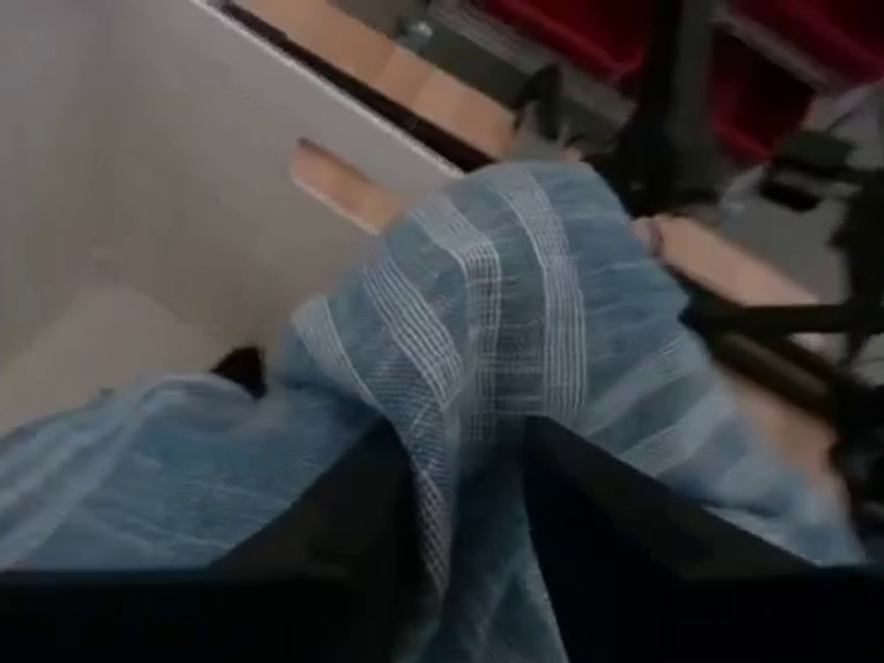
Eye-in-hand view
Find: distance between gripper tips and the bin at [80, 236]. Report lengths in millimeters. A rough figure will do. 307
